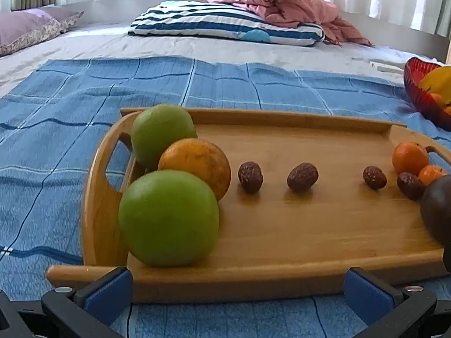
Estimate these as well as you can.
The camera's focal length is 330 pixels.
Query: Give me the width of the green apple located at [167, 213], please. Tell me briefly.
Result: 0.055 m, roughly.
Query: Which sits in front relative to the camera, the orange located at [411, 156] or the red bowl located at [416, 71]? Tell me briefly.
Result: Looks like the orange.
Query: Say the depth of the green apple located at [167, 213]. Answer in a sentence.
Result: The green apple located at [167, 213] sits about 0.164 m away.
